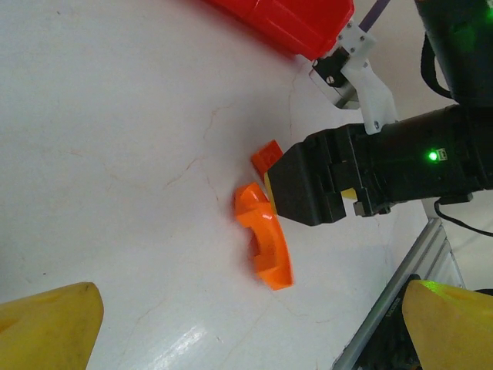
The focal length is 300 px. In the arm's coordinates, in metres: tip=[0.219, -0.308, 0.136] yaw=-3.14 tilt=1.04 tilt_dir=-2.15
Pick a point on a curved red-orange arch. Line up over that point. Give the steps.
Curved red-orange arch: at (266, 242)
Spot straight below the gripper: (113, 299)
Error right in the picture ≈ 0.108 m
Error up in the picture ≈ 0.043 m
Picture right, in the arm's axes = (cos(yaw), sin(yaw)) = (cos(-3.14), sin(-3.14)) = (-1.000, -0.002)
Picture up, in the arm's axes = (-sin(yaw), cos(yaw)) = (0.002, -1.000)
Move = error right * picture right + error up * picture up = 0.108 * (-1.000, -0.002) + 0.043 * (0.002, -1.000) = (-0.108, -0.043) m
New position = tip + move = (0.219, -0.308) + (-0.108, -0.043) = (0.111, -0.351) m
Distance to move = sqrt((-0.108)^2 + (-0.043)^2) = 0.116 m
Lined up already (within 0.02 m)? 0.116 >= 0.02, so no
